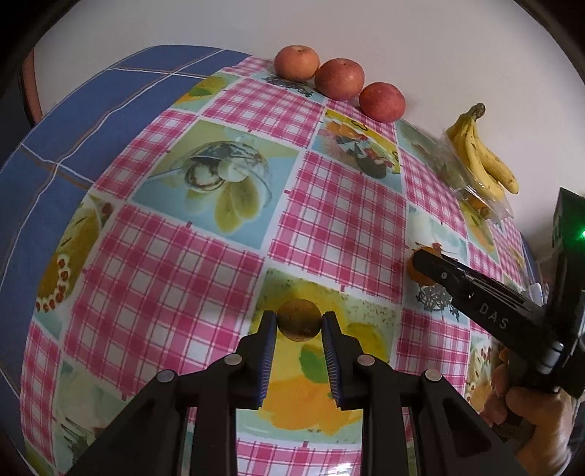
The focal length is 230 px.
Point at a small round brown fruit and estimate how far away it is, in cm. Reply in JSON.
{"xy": [299, 326], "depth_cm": 11.6}
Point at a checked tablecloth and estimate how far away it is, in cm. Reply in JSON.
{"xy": [153, 278], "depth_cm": 12.4}
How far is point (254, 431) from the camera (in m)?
0.11
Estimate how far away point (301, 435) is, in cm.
11.4
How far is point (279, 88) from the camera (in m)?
0.25
